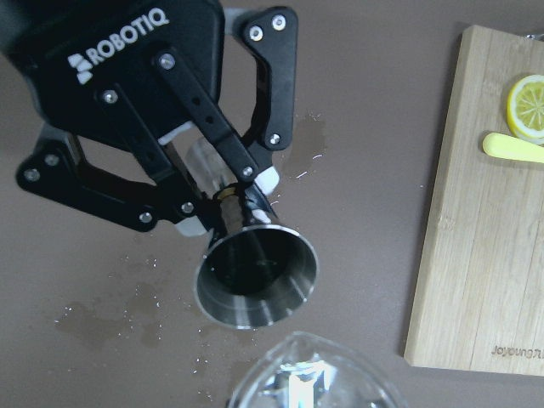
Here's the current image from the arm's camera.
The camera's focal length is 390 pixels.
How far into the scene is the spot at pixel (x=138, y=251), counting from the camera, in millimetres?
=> 348 millimetres or so.
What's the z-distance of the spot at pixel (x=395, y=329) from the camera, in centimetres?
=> Around 39.2 centimetres.
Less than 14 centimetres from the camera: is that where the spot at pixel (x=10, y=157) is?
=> Nope
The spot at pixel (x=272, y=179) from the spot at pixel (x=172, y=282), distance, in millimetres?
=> Roughly 204 millimetres in a straight line.
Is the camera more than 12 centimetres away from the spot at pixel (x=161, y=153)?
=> Yep
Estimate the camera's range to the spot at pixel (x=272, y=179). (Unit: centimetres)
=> Looks like 19.3 centimetres.
